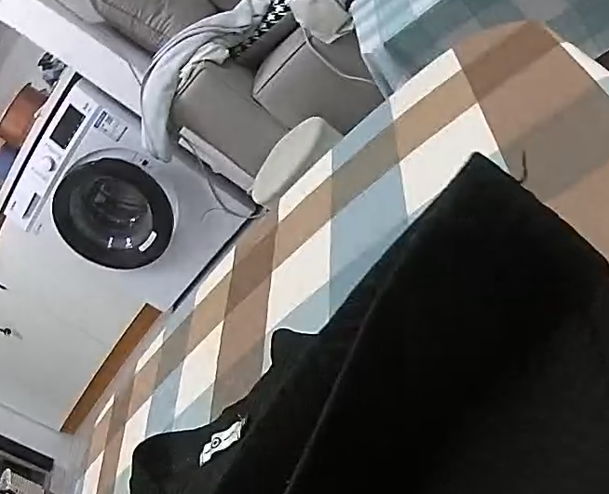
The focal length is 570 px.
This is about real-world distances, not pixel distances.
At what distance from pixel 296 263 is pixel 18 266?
2412mm

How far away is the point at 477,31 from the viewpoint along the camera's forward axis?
3.045ft

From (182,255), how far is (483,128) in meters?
2.147

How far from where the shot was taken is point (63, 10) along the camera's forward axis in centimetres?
173.0

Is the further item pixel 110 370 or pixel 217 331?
pixel 110 370

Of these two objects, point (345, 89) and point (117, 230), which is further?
point (117, 230)

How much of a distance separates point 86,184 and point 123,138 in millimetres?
269

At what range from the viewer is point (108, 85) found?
188.3cm

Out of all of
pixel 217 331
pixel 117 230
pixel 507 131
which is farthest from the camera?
pixel 117 230

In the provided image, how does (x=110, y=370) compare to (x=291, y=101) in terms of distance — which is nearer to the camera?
(x=291, y=101)

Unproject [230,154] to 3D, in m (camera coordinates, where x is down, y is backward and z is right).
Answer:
(-0.306, -1.871, -0.251)

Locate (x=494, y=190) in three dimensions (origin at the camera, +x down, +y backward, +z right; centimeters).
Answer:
(-1.9, -17.3, 5.8)

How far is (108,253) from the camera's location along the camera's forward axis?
2245 millimetres

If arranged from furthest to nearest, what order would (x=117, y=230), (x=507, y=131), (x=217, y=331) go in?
(x=117, y=230) > (x=217, y=331) > (x=507, y=131)

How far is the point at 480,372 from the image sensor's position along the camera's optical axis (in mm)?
182

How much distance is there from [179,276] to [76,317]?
0.626 meters

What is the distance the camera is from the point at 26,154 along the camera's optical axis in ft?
6.827

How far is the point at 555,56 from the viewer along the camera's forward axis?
0.319 m

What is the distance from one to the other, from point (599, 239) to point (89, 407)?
10.245ft

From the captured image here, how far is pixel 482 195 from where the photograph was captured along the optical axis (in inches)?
6.80

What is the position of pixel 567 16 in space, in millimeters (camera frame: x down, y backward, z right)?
(-437, -893, 424)

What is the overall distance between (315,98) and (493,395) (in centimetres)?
164.7

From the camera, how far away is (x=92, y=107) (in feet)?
6.427
